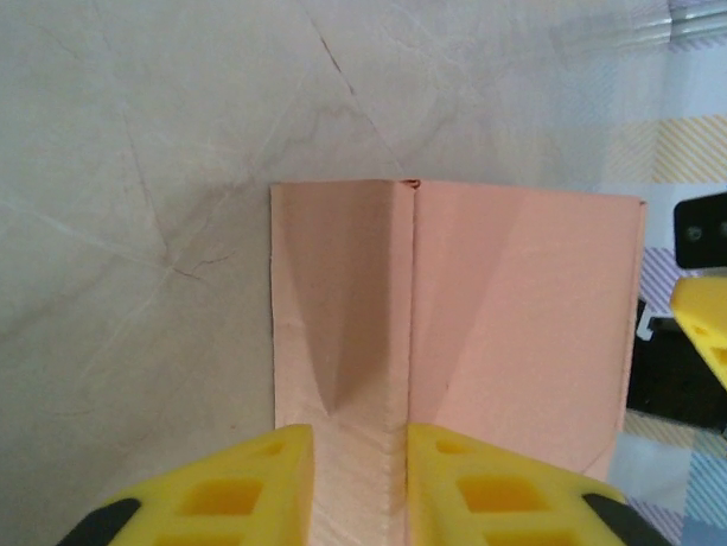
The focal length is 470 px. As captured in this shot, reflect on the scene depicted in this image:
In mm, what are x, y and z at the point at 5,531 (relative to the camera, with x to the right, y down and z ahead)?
(-58, 42, 74)

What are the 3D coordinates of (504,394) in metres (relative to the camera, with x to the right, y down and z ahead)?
(0.036, 0.031, 0.121)

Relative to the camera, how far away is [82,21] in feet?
0.25

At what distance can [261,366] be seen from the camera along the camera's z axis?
4.46 inches

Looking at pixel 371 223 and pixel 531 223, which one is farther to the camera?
pixel 531 223

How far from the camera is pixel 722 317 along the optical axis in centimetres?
17.3

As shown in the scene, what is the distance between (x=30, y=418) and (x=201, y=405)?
33 millimetres

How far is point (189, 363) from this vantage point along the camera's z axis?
9.7 centimetres

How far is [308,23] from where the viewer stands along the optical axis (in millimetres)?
113

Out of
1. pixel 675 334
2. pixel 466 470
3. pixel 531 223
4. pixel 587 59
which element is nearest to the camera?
pixel 466 470

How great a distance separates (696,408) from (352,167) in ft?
0.71

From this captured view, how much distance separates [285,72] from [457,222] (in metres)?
0.05

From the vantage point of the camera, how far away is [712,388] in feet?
0.76

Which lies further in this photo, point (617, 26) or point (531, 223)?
point (617, 26)

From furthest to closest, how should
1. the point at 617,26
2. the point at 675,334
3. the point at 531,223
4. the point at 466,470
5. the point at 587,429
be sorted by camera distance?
the point at 617,26
the point at 675,334
the point at 587,429
the point at 531,223
the point at 466,470

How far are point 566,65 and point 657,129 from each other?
0.39m

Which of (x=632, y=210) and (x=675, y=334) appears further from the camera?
(x=675, y=334)

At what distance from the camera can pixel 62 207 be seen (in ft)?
0.25

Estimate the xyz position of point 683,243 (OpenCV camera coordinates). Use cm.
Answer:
(18.6, -1.7, 27.2)

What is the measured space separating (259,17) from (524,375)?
11.2cm

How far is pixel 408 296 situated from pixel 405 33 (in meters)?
0.10

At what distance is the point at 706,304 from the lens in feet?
0.58

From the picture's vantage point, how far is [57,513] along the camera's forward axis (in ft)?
0.26
